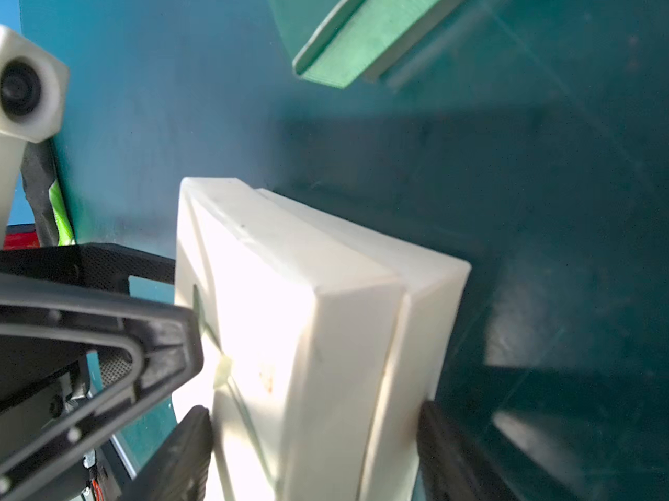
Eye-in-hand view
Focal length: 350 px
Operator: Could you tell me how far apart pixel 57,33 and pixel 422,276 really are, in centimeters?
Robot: 40.9cm.
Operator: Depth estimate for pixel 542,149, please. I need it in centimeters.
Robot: 8.0cm.
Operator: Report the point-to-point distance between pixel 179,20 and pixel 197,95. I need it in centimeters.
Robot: 4.0cm.
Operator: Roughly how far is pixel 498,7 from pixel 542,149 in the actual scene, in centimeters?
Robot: 3.2cm.
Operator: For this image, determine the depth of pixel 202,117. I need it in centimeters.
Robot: 16.3cm.
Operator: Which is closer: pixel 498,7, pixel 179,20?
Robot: Pixel 498,7.
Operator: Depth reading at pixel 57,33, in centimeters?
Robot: 30.2cm.
